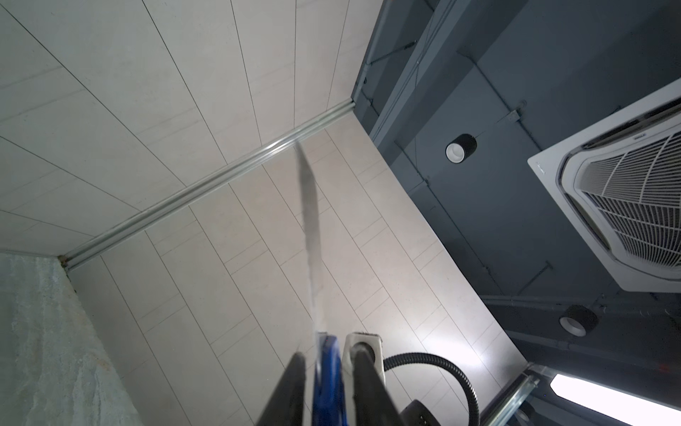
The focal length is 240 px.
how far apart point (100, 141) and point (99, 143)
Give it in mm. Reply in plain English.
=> 6 millimetres or so.
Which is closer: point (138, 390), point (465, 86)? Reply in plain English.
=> Point (138, 390).
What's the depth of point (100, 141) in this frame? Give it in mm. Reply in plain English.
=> Somewhere near 436 millimetres.
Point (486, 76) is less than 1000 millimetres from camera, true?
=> No.
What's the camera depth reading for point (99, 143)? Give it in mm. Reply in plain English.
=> Around 438 millimetres.
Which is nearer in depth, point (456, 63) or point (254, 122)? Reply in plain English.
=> It's point (254, 122).
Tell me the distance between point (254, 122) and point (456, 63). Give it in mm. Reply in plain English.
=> roughly 2167 millimetres
